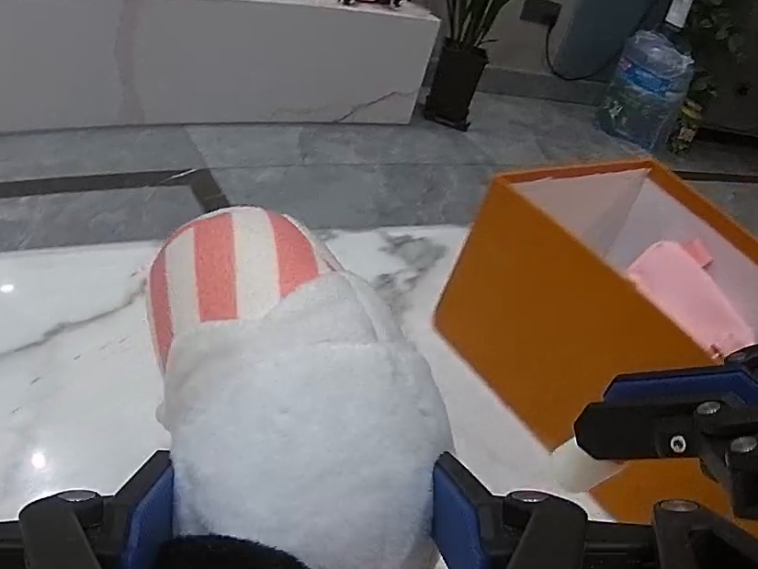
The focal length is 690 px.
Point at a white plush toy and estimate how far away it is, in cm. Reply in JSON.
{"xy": [305, 417], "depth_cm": 12.8}
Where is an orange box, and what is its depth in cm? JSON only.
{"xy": [540, 309], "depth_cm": 37.5}
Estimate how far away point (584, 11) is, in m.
2.08
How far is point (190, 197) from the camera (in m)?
1.27
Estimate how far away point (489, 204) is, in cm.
39.1
